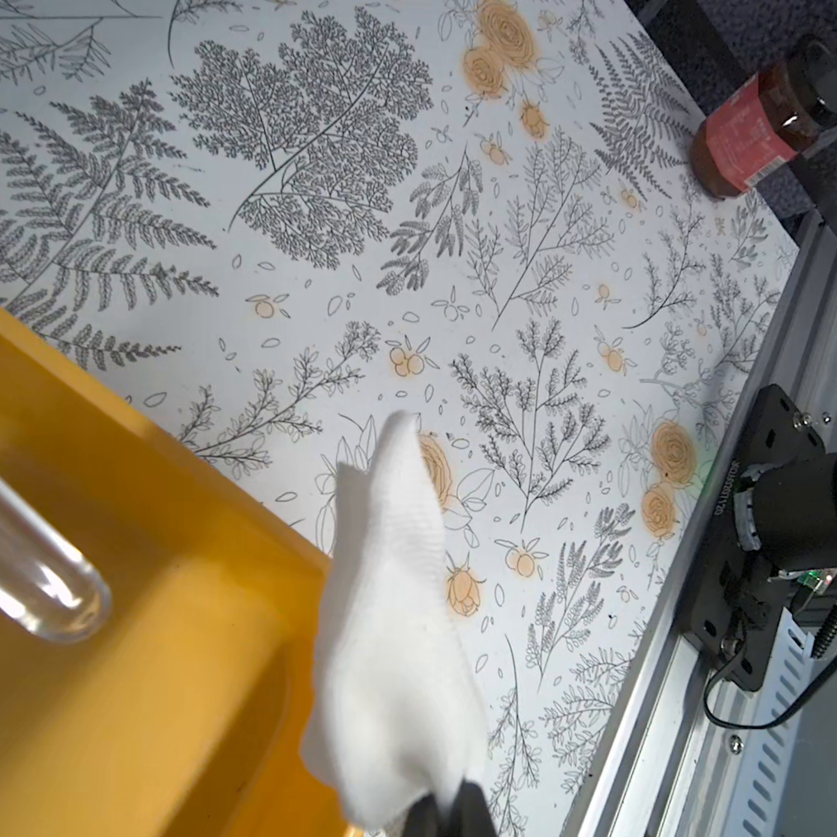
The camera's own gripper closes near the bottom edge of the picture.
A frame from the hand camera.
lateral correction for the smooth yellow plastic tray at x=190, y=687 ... left
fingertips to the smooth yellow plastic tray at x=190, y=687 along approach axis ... 8.4 cm
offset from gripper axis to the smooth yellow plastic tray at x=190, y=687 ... left: 8.8 cm and down: 5.8 cm
